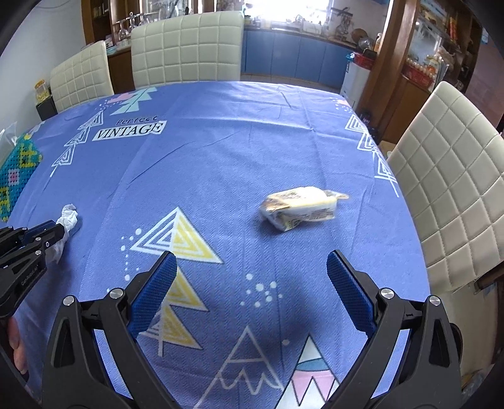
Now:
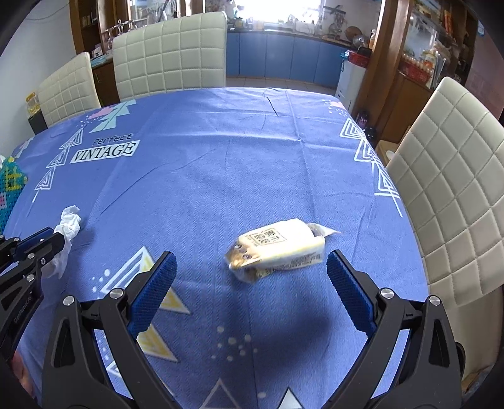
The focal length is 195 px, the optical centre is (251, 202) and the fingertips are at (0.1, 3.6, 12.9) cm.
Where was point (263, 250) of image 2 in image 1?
[289, 201]
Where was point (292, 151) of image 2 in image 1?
[305, 137]
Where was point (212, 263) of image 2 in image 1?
[242, 220]
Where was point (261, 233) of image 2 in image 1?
[285, 194]
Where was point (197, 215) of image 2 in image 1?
[227, 182]
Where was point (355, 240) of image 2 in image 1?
[358, 210]
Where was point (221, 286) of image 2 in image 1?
[250, 238]
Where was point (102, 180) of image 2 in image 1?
[131, 154]
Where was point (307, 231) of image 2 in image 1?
[322, 193]
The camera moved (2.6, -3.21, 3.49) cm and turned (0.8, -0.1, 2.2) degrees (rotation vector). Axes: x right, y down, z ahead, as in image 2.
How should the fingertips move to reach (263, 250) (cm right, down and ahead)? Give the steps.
Match in image 1: (289, 201)
Lens distortion: small
Without the rotation = (289, 201) rotated by (-0.8, 0.1, -2.2) degrees = (289, 202)
Disparity in y = 202 - 250 = -48 px
Pixels from centre = 202 - 202 = 0 px
Depth = (focal length * move down - pixels from centre * move ahead) / disparity = (195 * (-3.21) - 0 * 3.49) / (-48) = (-625.95 - 0) / (-48) = -625.95 / (-48) = 13.0 cm
Right of the camera = (x - centre x) * depth / focal length = (263 - 251) * 13.0 / 195 = 0.8 cm
Down from the camera = (y - centre y) * depth / focal length = (250 - 202) * 13.0 / 195 = 3.2 cm
Offset = (right, down, depth) - fingertips = (0.8, 3.2, 13.0) - (0.1, 3.6, 12.9) = (0.7, -0.4, 0.1) cm
Would the fingertips close on that exact spot? yes
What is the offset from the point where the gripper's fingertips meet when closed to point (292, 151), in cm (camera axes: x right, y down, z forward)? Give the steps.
Match in image 1: (305, 137)
Lens distortion: too large to triangulate
Estimated depth ≈ 25.0 cm
Right of the camera ≈ 5.5 cm
Down from the camera ≈ -6.8 cm
Offset = (right, down, depth) - fingertips = (5.5, -6.8, 25.0) - (0.1, 3.6, 12.9) = (5.4, -10.4, 12.1) cm
Would the fingertips close on that exact spot? no
